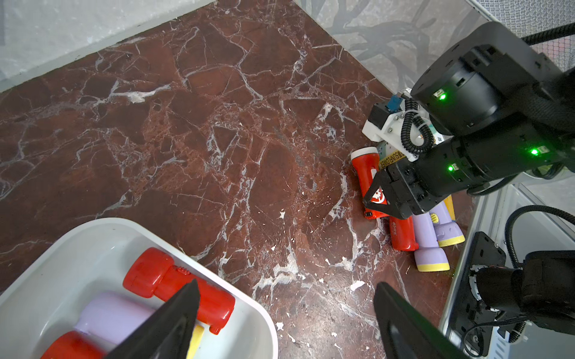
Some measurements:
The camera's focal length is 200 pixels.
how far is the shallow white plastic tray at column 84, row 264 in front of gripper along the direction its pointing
10.2cm

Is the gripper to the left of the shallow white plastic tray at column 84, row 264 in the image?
no

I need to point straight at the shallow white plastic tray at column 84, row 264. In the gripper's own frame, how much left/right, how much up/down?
left 23.2cm, then down 10.0cm

